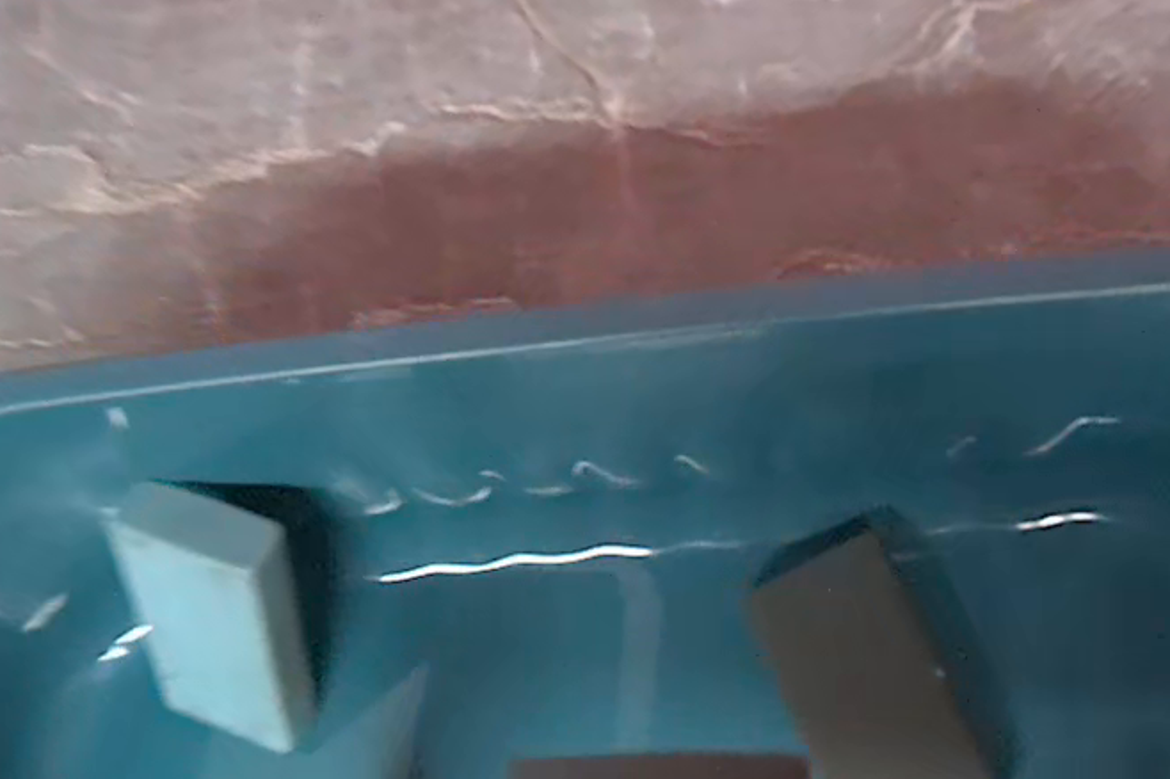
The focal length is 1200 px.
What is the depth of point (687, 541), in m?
0.204
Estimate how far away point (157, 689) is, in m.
0.211
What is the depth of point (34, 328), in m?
0.240
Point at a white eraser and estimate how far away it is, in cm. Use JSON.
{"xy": [203, 561], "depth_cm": 17.5}
